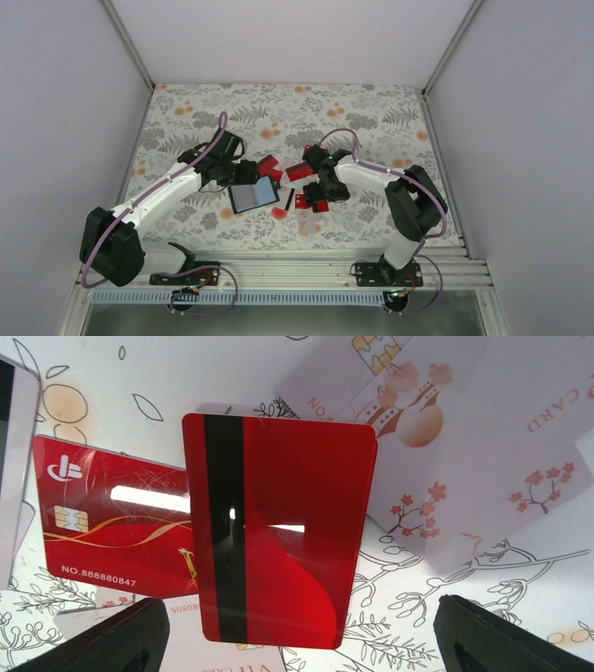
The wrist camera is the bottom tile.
lateral and vertical end effector move to the chip card located at <106, 533>	left by 2.7 inches; up by 0.7 inches
the striped red card located at <280, 539> distance from fingertips	1.0 inches
fingertip advance needed to reach the chip card located at <106, 533>	0.6 inches
